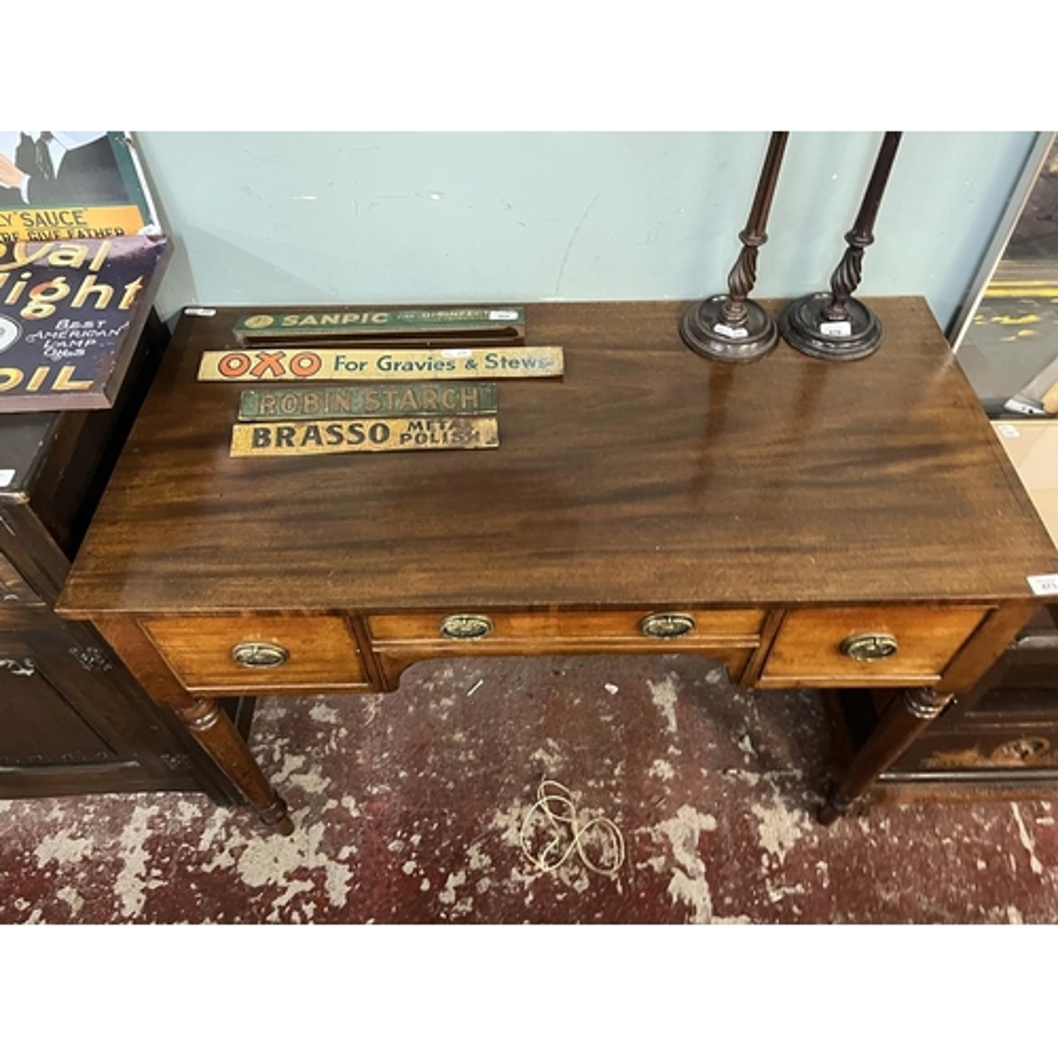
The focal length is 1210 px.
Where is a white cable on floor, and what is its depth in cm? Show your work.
Location: (570, 832)
Edge pixels: (534, 805), (618, 868)
Size in pixels = √((618 − 534)² + (868 − 805)²) = 105 px
Actual size ≈ 17.9 cm
Distance = focal length × actual size ÷ size in pixels = 1210 × 17.9 ÷ 105 = 206.3 cm
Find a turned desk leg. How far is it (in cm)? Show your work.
Location: (197, 720)
Edge pixels: (106, 618), (293, 832)
Size in pixels = √((293 − 106)² + (832 − 618)²) = 284 px
Actual size ≈ 39.3 cm
Distance = focal length × actual size ÷ size in pixels = 1210 × 39.3 ÷ 284 = 167.4 cm
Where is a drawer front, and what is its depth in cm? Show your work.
Location: (568, 627)
Edge pixels: (369, 627), (762, 623)
Size in pixels = √((762 − 369)² + (627 − 623)²) = 393 px
Actual size ≈ 49.2 cm
Distance = focal length × actual size ÷ size in pixels = 1210 × 49.2 ÷ 393 = 151.5 cm
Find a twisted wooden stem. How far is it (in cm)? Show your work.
Location: (754, 235)
Edge pixels: (731, 326), (779, 134)
Size in pixels = √((779 − 731)² + (326 − 134)²) = 198 px
Actual size ≈ 26.7 cm
Distance = focal length × actual size ÷ size in pixels = 1210 × 26.7 ÷ 198 = 163.2 cm
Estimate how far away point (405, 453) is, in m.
1.581
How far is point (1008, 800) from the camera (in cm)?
204.4
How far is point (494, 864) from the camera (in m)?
1.994
